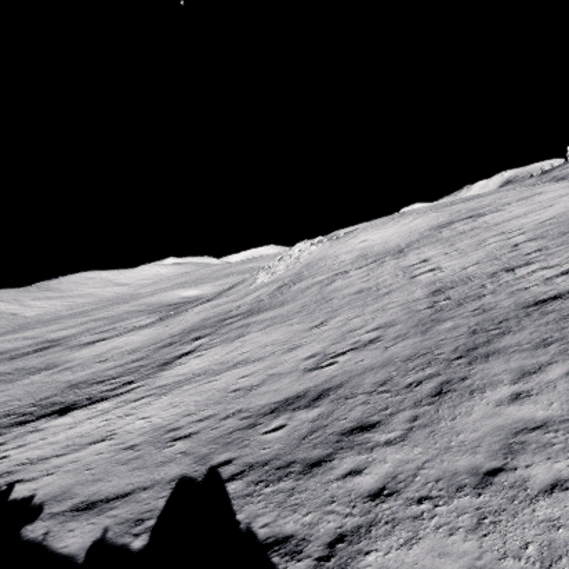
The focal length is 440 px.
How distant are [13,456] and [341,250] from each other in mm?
31647

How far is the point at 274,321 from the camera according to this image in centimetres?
2787

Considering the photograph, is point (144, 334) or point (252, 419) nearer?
point (252, 419)

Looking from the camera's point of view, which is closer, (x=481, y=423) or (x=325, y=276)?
(x=481, y=423)

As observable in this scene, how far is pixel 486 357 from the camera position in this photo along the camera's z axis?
485 inches

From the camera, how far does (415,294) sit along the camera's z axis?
71.0ft

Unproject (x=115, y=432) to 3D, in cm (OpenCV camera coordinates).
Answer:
(-659, 591, 1753)

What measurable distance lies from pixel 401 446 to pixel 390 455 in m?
0.37

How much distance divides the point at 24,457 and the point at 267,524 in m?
13.6

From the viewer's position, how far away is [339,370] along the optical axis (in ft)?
51.5

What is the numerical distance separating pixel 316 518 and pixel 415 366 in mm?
6784

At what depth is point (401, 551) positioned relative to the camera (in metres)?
6.53

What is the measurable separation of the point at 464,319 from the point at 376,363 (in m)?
3.94

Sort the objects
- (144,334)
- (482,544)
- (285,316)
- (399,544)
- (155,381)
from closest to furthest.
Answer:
(482,544), (399,544), (155,381), (285,316), (144,334)

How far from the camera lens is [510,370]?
11002mm

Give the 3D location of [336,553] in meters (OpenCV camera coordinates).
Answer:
(0.89, 4.65, 7.03)

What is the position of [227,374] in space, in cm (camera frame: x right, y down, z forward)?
(-257, 423, 2035)

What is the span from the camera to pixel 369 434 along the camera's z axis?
10629 millimetres

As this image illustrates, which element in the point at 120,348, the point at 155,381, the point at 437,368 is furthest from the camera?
the point at 120,348

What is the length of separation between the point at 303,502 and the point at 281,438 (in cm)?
341

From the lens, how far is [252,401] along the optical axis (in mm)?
15878

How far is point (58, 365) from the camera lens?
40386 millimetres

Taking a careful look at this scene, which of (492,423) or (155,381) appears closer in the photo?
(492,423)
